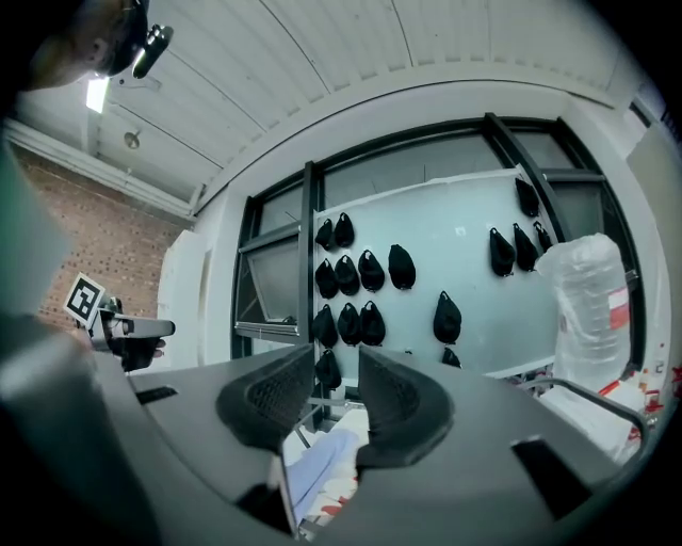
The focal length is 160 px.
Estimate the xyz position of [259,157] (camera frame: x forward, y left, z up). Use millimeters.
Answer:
(1476, 876, 1218)

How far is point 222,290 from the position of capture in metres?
1.40

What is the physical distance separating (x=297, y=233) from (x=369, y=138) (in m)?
1.04

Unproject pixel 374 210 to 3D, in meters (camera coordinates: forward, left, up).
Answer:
(1.087, -0.256, 0.399)

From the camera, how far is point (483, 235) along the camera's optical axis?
73.7cm

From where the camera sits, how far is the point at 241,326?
1.38m

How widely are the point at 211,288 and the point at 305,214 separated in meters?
1.15

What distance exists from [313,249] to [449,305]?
947mm

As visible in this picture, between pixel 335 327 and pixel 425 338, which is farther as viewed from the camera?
pixel 335 327

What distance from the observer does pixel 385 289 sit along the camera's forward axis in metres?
0.95

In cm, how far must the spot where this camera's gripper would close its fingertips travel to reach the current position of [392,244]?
96.2

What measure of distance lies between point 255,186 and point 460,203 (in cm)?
201.5

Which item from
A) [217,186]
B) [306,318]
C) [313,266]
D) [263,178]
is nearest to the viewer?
[306,318]

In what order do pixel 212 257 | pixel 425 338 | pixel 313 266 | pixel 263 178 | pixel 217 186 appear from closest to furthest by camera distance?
pixel 425 338, pixel 313 266, pixel 212 257, pixel 263 178, pixel 217 186

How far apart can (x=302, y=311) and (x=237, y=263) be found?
107.4 cm

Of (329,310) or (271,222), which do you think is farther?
(271,222)

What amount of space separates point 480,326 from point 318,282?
3.336 ft

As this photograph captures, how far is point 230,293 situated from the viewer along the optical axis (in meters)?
1.47

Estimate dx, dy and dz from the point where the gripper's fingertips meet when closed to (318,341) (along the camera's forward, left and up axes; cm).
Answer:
(93.2, 13.2, -46.2)

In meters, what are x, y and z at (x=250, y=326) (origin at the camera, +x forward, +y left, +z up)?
(1.306, 0.794, -0.546)

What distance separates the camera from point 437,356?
0.73m

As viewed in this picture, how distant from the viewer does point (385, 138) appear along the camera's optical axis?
1.11 meters

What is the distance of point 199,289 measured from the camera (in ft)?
4.17

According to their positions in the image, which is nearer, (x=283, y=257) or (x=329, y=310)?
(x=329, y=310)

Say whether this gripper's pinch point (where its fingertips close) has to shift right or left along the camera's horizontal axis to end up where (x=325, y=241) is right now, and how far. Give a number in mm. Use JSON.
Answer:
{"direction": "left", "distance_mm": 84}

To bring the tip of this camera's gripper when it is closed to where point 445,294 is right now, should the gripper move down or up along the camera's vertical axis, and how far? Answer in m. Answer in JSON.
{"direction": "down", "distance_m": 0.098}

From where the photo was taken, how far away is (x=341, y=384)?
0.92 metres
